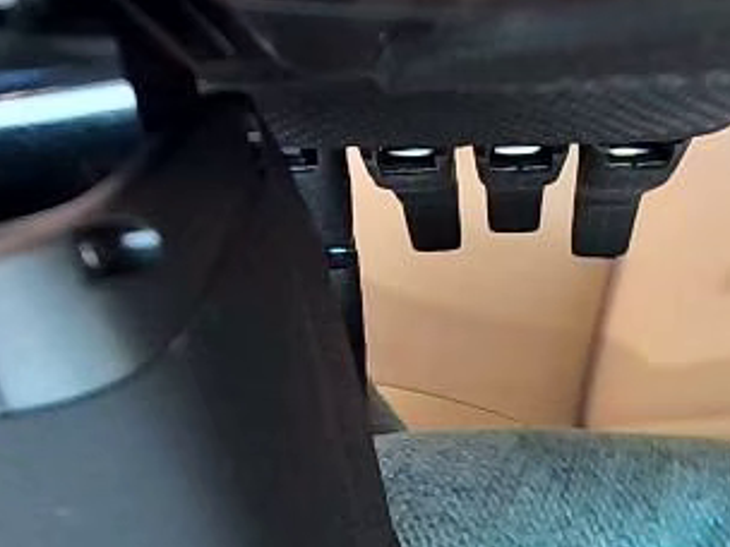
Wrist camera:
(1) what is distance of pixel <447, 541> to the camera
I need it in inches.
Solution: 5.1 in.
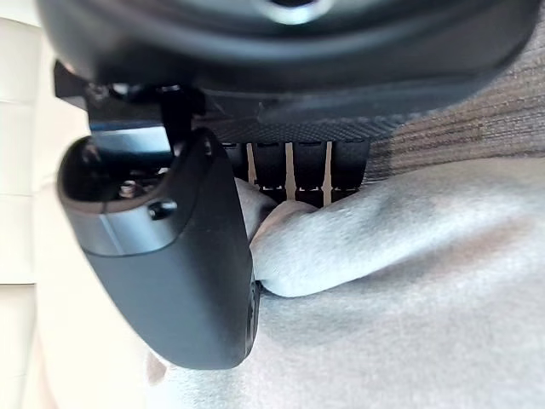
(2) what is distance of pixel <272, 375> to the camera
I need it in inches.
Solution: 3.8 in.
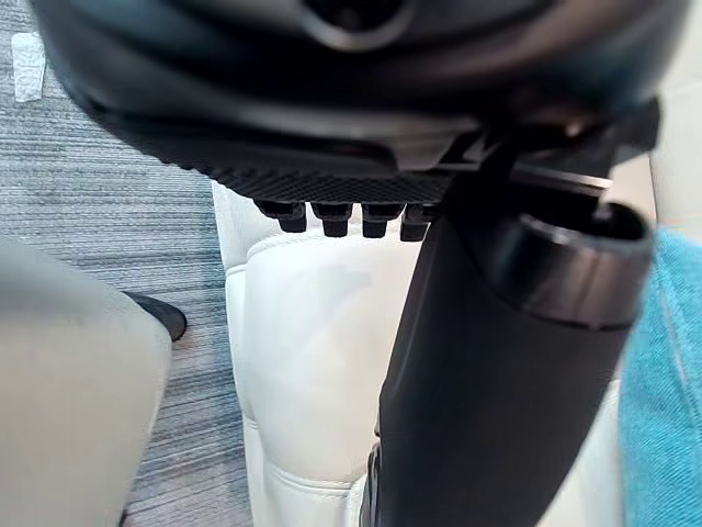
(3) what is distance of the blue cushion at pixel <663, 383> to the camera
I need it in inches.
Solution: 8.8 in.
